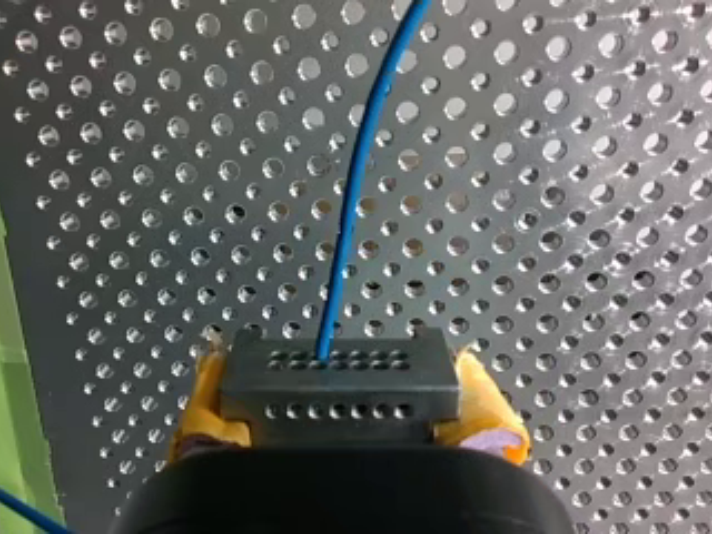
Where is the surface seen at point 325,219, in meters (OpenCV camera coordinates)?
(-0.014, -0.022, 0.304)

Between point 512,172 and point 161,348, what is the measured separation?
18.9cm

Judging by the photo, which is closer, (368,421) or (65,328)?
(368,421)

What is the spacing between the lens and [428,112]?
0.284 m

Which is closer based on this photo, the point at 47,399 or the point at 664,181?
the point at 664,181

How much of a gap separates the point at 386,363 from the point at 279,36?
0.194 meters

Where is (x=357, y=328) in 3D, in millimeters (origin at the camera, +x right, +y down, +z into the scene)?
(1, 30, 322)

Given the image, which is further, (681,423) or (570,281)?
(681,423)

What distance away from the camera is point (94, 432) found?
13.94 inches

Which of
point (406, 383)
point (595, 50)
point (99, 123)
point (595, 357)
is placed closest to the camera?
point (406, 383)

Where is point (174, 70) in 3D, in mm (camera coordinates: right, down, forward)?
(-77, -83, 284)

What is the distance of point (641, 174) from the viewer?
288 millimetres

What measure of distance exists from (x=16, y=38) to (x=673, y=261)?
0.300 metres

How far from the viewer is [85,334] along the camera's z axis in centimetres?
33.3

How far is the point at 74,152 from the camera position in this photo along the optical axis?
30.2 centimetres

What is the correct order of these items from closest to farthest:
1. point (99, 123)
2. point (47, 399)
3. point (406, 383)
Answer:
point (406, 383)
point (99, 123)
point (47, 399)

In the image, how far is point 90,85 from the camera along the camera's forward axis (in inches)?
11.43

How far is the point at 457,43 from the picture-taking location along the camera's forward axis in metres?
0.274

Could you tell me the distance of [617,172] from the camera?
0.947 feet

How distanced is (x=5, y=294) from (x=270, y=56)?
0.586 ft

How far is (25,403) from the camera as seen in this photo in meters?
0.350

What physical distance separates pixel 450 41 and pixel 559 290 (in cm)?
12.0

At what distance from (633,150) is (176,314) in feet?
0.717
